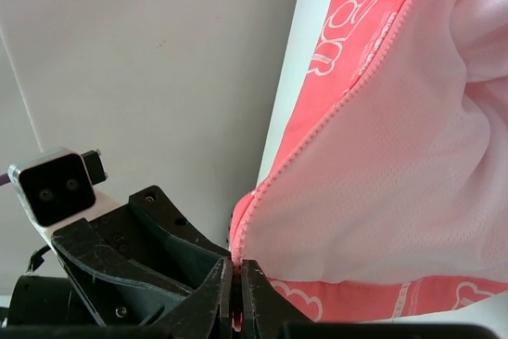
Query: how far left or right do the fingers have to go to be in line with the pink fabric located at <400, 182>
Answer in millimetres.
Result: About 78 mm right.
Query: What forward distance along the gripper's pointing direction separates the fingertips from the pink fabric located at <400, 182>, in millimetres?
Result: Around 45 mm to go.
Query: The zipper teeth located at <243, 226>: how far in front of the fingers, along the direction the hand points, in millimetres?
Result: Close to 14 mm.
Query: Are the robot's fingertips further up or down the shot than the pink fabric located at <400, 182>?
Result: The robot's fingertips are further down in the shot.
